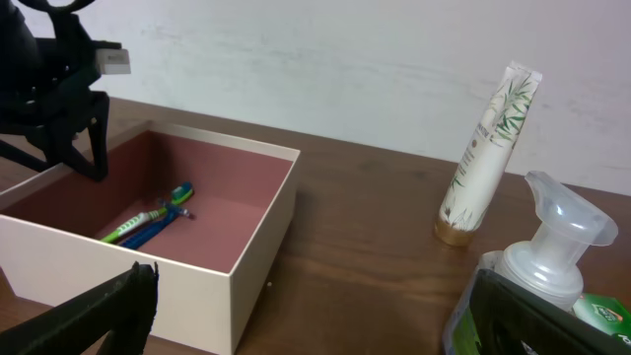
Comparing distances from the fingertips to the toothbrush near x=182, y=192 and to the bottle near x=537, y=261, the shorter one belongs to the bottle.
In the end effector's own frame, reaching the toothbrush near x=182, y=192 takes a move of 6.3 inches left, 4.2 inches down and 10.6 inches forward.
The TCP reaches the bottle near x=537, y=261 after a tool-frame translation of 5.1 inches right, 2.0 inches down and 3.0 inches forward.
